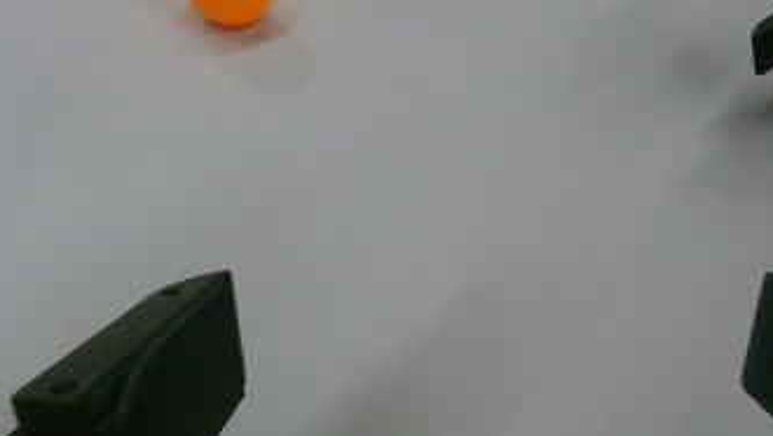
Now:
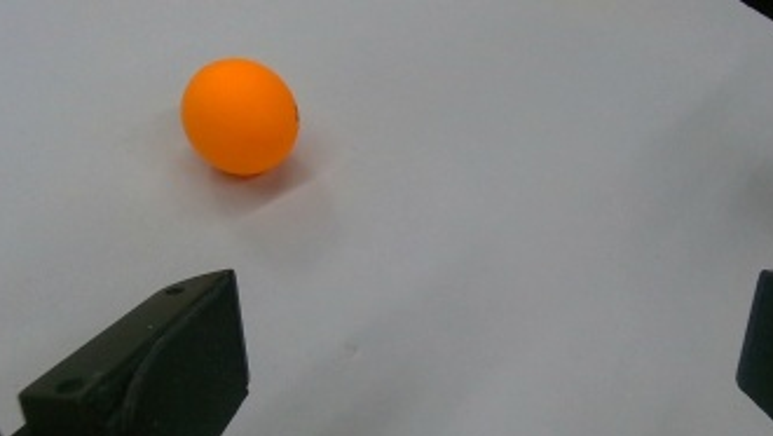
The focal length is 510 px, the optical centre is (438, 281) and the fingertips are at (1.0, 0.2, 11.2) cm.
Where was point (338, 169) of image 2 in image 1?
[311, 27]
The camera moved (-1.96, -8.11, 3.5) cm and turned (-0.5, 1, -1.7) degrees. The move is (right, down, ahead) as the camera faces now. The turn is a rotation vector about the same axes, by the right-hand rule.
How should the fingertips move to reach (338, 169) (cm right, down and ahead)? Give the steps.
In image 1: (311, 27)
Lens distortion: small
Without the rotation = (311, 27) rotated by (0.5, -1, 1.7) degrees = (309, 16)
Shift in y = 16 - 169 = -153 px
Pixels from centre = 16 - 281 = -265 px
Depth = (focal length * move down - pixels from centre * move ahead) / shift = (510 * (-8.11) - (-265) * 3.5) / (-153) = (-4136.1 - (-927.5)) / (-153) = -3208.6 / (-153) = 21.0 cm
Right of the camera = (x - centre x) * depth / focal length = (338 - 438) * 21.0 / 510 = -4.1 cm
Down from the camera = (y - centre y) * depth / focal length = (169 - 281) * 21.0 / 510 = -4.6 cm
Offset = (right, down, depth) - fingertips = (-4.1, -4.6, 21.0) - (1.0, 0.2, 11.2) = (-5.1, -4.8, 9.8) cm
Between the fingers? no
